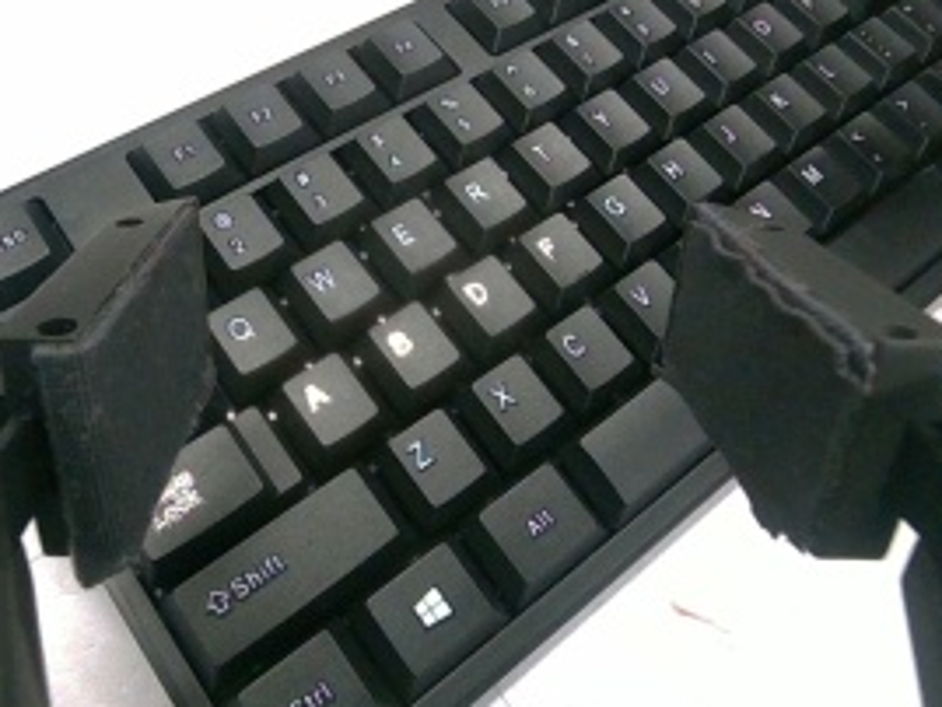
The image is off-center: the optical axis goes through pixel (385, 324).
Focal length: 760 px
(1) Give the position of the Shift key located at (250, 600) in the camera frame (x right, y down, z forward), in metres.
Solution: -0.021, 0.044, 0.120
